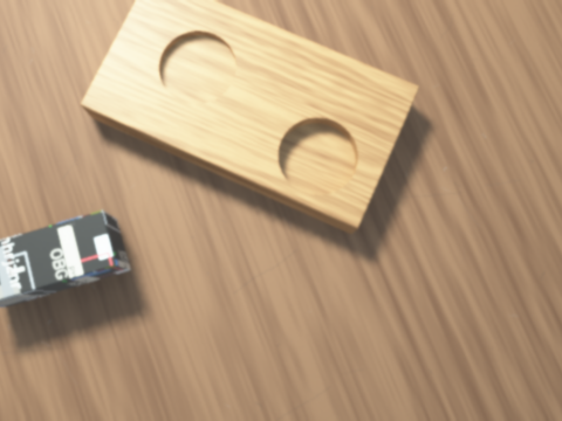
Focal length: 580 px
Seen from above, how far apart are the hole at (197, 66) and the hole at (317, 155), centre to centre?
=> 7.7 centimeters
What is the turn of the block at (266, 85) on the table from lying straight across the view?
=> 24°
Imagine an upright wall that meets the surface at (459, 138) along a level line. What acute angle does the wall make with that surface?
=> 90°
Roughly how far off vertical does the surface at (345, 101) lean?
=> 90°
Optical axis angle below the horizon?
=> 80°
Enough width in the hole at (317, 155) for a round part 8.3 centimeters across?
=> no
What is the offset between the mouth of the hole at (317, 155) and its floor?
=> 0.9 centimeters
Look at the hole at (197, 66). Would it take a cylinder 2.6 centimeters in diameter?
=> yes
